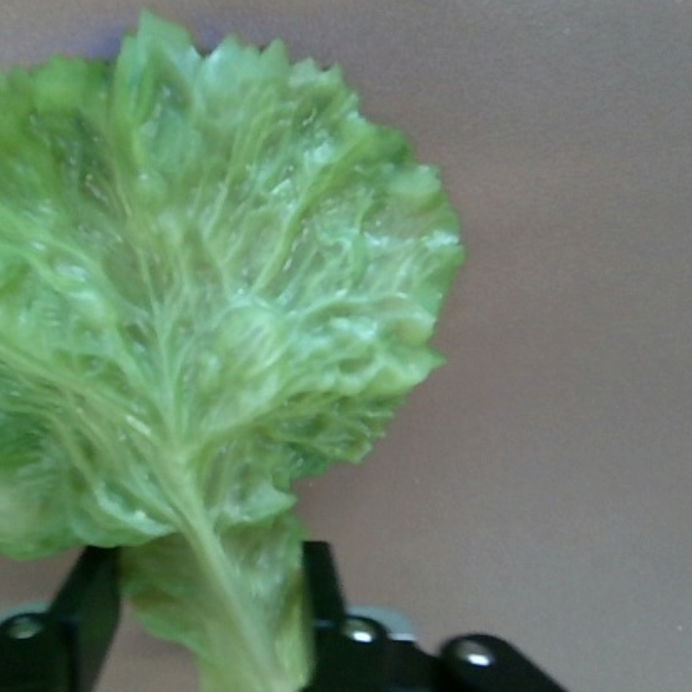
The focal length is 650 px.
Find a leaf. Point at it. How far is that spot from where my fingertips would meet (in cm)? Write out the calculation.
Where the fingertips would meet: pixel (213, 577), depth ≈ 16.4 cm
Leaf: pixel (152, 305), depth ≈ 11.6 cm
Ahead = object depth - fingertip depth = 11.6 - 16.4 = -4.8 cm
Right of the fingertips ≈ -0.8 cm
Down from the fingertips ≈ -6.6 cm
Distance = √(ahead² + right² + down²) = √((-4.8)² + (-0.8)² + (-6.6)²) = 8.2 cm
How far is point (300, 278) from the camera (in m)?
0.12
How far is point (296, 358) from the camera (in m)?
0.12
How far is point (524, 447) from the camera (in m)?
0.17
